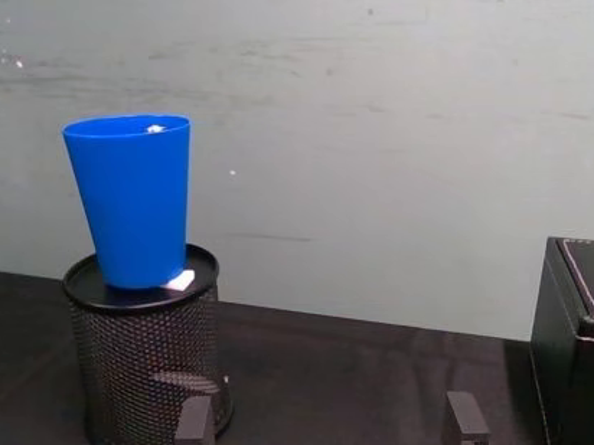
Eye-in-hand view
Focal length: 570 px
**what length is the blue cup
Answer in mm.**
Estimated 94mm.

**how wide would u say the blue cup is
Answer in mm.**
It's about 50mm across.

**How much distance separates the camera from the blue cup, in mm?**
The camera is 260mm from the blue cup.

